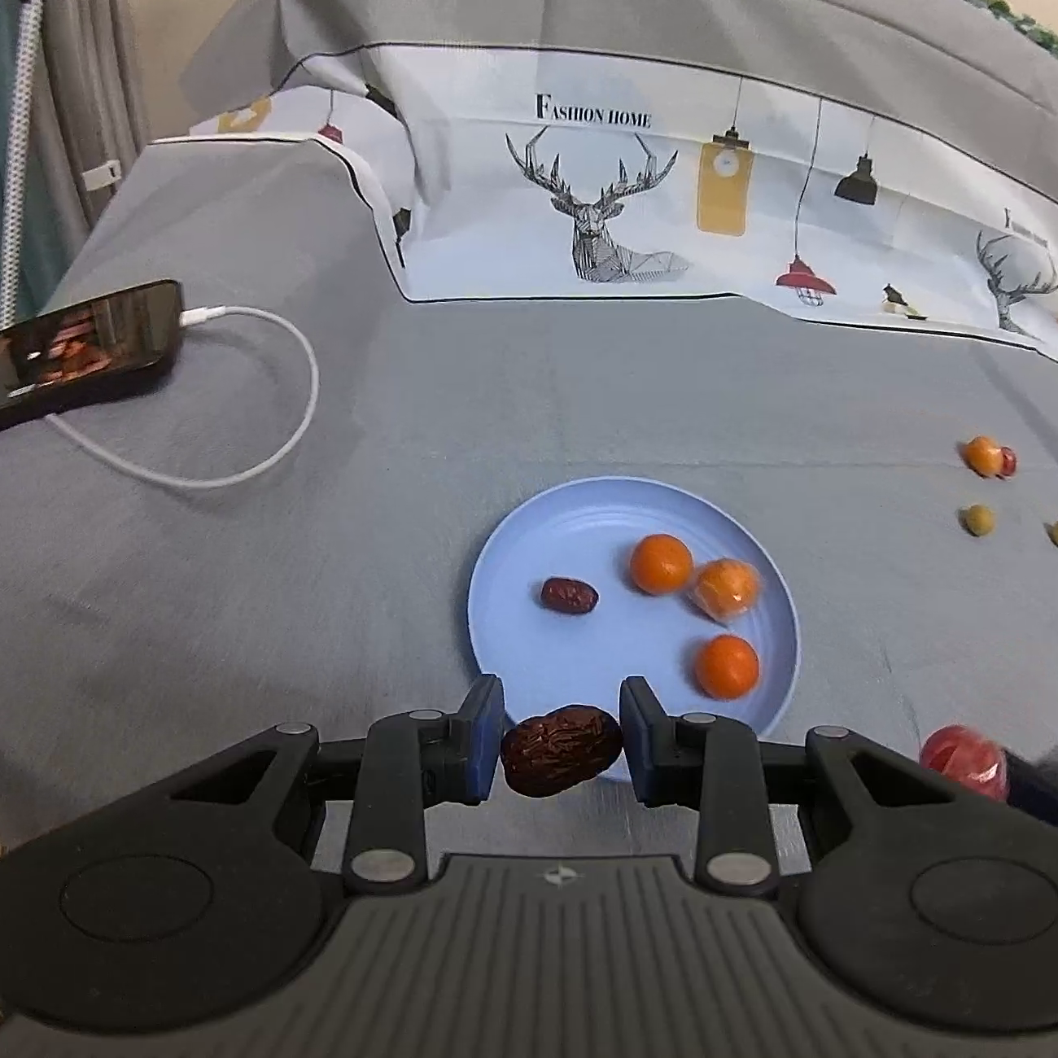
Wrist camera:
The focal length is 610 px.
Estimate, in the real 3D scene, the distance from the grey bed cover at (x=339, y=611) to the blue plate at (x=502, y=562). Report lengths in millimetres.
102mm
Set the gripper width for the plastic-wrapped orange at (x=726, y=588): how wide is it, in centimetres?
4.0cm
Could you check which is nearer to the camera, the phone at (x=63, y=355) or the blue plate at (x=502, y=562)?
the phone
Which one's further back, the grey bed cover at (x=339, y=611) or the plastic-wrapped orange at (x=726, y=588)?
the plastic-wrapped orange
